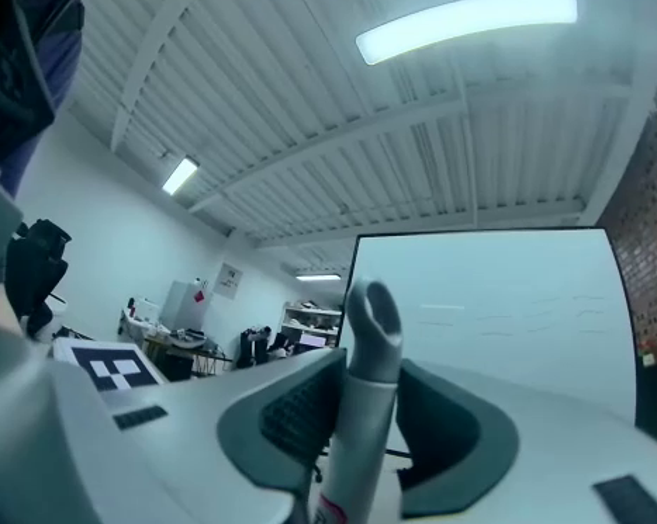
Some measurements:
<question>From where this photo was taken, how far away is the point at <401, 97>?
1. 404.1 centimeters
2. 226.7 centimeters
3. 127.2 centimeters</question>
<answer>3. 127.2 centimeters</answer>
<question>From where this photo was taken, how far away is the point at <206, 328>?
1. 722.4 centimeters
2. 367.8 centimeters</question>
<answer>2. 367.8 centimeters</answer>
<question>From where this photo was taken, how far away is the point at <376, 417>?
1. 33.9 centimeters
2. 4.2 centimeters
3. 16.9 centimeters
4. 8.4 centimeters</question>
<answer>4. 8.4 centimeters</answer>
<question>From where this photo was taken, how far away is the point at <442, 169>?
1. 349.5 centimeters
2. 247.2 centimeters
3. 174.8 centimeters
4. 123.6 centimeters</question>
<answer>3. 174.8 centimeters</answer>
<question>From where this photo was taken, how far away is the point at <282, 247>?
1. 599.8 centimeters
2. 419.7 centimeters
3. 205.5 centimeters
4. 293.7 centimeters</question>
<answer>2. 419.7 centimeters</answer>
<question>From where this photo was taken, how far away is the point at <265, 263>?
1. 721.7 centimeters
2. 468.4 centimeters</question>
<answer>2. 468.4 centimeters</answer>
